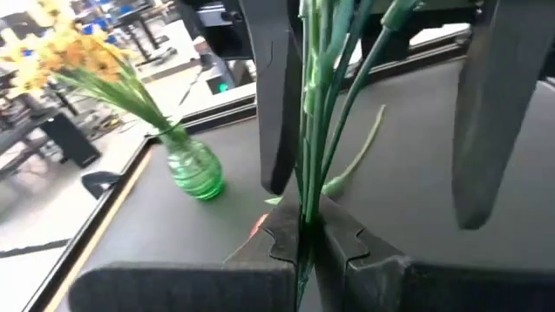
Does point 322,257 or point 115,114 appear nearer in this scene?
point 322,257

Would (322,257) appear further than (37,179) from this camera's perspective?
No

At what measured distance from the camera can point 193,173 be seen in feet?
1.351

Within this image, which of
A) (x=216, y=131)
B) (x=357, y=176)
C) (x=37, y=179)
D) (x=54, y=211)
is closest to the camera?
(x=357, y=176)

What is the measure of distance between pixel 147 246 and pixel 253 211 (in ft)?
0.549

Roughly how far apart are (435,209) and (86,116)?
4.690 metres

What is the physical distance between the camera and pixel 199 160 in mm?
415

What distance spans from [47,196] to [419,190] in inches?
138.53

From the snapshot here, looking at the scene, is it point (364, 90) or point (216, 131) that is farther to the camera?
point (216, 131)

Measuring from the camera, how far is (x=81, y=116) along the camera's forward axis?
13.121ft

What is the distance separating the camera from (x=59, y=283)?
41.1 cm

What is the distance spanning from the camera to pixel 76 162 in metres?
2.977

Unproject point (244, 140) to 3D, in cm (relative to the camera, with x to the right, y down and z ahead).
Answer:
(-6.3, -2.9, 54.1)

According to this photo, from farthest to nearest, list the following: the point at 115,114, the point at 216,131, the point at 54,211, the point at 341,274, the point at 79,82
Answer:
the point at 115,114
the point at 54,211
the point at 216,131
the point at 79,82
the point at 341,274

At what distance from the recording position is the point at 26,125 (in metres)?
3.007

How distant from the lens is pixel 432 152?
14.16 inches

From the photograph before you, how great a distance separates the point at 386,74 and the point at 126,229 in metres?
0.538

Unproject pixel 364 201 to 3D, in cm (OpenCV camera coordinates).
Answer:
(10.5, 5.5, 33.8)

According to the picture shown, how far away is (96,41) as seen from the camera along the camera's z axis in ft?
0.951

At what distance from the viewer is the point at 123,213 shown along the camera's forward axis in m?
0.498

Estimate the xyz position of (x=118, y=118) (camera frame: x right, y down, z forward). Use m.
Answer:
(-2.093, -0.498, 3.703)

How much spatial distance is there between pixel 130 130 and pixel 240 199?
11.267 feet

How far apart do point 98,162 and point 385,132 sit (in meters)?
3.306
